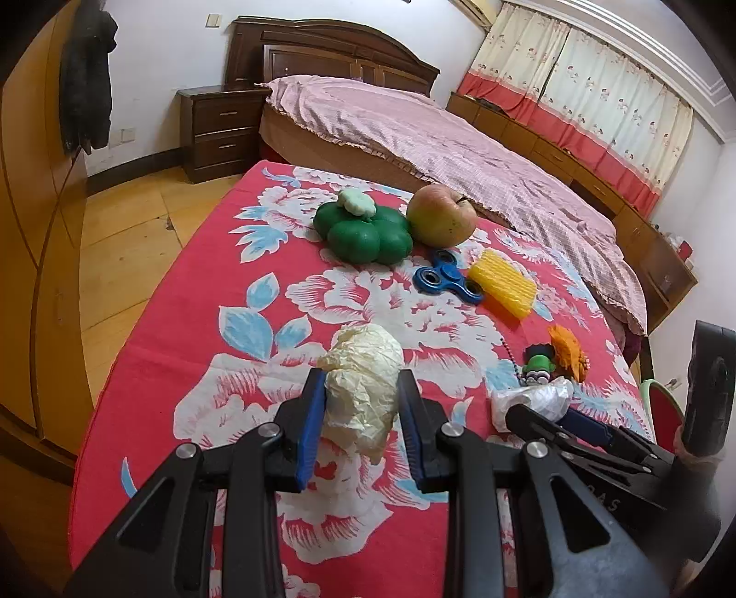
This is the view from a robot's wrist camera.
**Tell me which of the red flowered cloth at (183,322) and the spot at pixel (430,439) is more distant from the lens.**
red flowered cloth at (183,322)

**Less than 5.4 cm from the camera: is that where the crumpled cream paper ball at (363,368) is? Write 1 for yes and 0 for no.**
0

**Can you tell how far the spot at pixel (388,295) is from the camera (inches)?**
9.0

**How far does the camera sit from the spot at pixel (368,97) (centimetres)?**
130.9

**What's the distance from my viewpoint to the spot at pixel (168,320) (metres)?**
0.158

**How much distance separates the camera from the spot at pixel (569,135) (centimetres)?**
203.9

